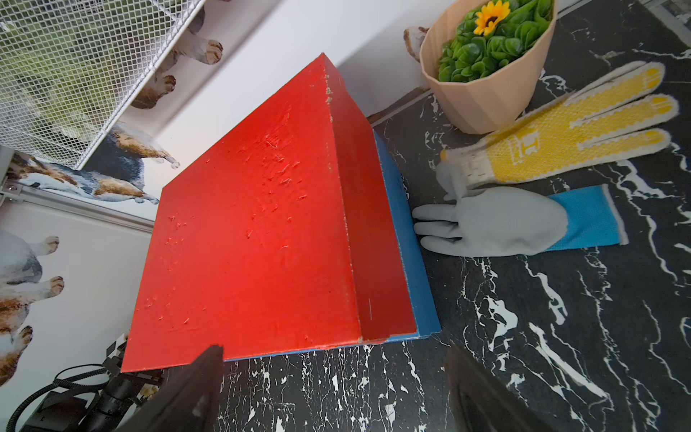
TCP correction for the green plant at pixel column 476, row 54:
6.3 in right and 4.8 in up
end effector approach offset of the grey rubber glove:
8.0 in
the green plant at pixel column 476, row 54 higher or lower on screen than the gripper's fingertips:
higher
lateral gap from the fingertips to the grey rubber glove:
8.0 in right
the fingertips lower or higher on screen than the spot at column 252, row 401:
higher
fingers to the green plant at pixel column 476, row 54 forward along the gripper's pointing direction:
10.7 in
